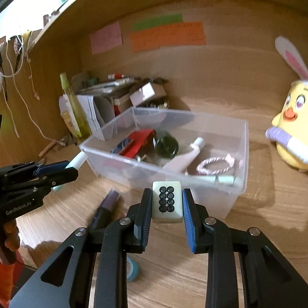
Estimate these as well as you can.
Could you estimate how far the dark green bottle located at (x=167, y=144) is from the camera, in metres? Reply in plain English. The camera is 0.247 meters from the dark green bottle located at (x=167, y=144).
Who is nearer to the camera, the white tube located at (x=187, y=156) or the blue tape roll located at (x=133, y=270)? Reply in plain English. The blue tape roll, I think.
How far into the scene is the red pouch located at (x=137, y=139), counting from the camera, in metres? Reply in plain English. Approximately 0.293 meters.
